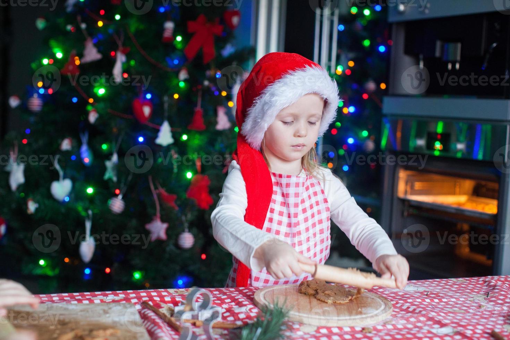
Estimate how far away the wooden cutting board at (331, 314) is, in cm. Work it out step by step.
Edges: (253, 302), (392, 312)
Actual size: about 26.1 cm
Size in pixels = sqrt((392 - 253)^2 + (312 - 302)^2) = 139 px
Focal length: about 510 px
Distance = focal length * actual size / size in pixels = 510 * 26.1 / 139 = 95.8 cm
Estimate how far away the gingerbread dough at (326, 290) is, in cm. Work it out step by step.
Edges: (299, 285), (358, 296)
Actual size: about 12.2 cm
Size in pixels = sqrt((358 - 299)^2 + (296 - 285)^2) = 60 px
Distance = focal length * actual size / size in pixels = 510 * 12.2 / 60 = 103.7 cm
